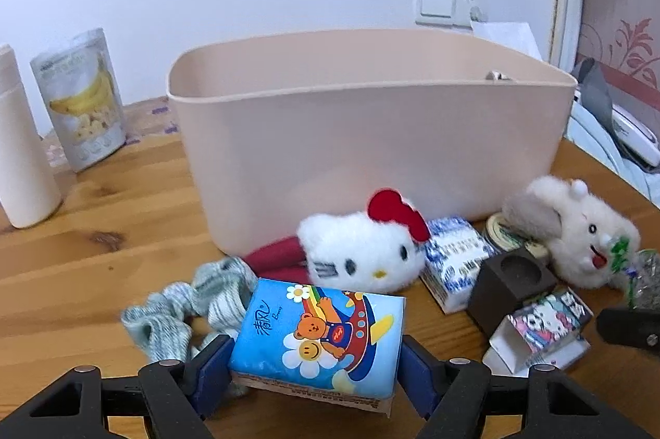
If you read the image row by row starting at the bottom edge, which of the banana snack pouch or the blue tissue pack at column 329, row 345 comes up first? The blue tissue pack.
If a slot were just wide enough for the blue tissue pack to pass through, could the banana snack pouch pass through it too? No.
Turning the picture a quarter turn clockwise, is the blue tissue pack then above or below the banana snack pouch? Below.
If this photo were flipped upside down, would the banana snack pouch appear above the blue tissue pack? No.
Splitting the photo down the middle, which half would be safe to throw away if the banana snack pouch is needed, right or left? Right.
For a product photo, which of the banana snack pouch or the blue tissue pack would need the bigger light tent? The banana snack pouch.
